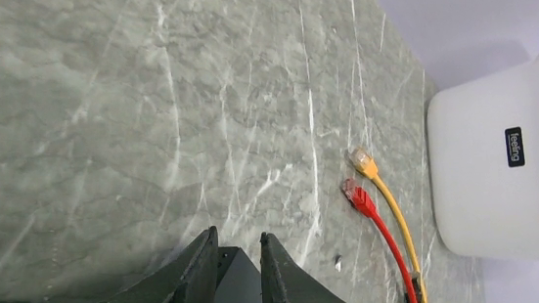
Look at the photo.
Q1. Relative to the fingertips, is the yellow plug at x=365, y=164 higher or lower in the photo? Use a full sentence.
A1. In the photo, the yellow plug at x=365, y=164 appears higher than the fingertips.

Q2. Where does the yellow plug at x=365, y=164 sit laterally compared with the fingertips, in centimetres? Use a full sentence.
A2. The off-center distance of the yellow plug at x=365, y=164 from the gripper centerline is 9.6 cm right.

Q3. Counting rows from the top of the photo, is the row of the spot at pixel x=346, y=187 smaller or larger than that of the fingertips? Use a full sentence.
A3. The row number is smaller for the spot at pixel x=346, y=187.

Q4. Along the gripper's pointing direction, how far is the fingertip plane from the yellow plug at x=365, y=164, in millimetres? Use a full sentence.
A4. The along-axis distance from the fingertips to the yellow plug at x=365, y=164 works out to 139 mm.

